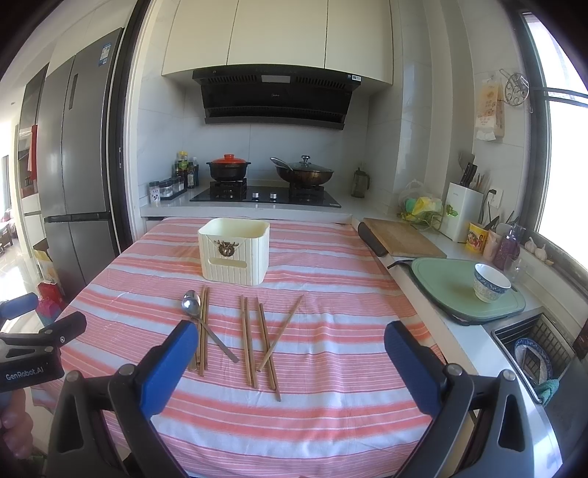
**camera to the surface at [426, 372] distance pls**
roughly 66 mm

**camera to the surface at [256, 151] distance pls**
roughly 1370 mm

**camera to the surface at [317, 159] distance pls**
roughly 1410 mm

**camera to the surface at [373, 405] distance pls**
roughly 268 mm

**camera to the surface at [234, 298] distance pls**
roughly 490 mm

